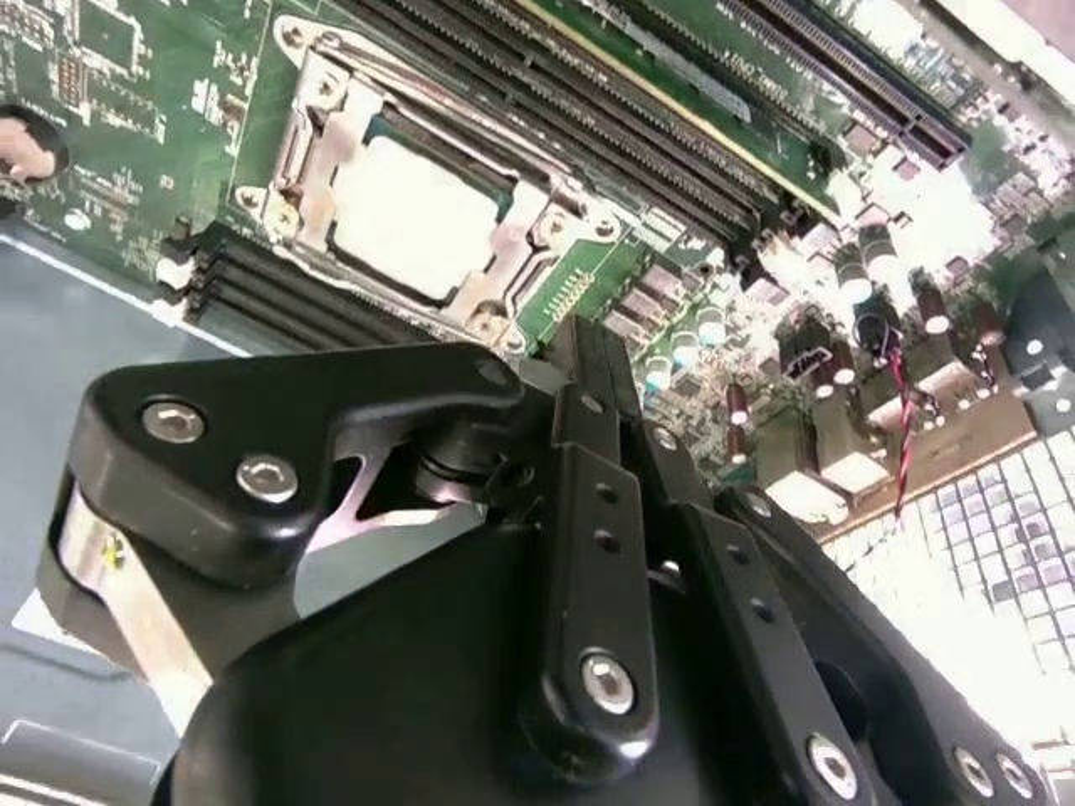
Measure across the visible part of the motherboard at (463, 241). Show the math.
Actual size: about 30.8 cm
Edge pixels: (56, 241), (1045, 241)
Size in pixels = 1045 - 56 = 989 px
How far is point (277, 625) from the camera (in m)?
0.069
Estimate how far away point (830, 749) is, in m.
0.065
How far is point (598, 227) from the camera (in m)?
0.189
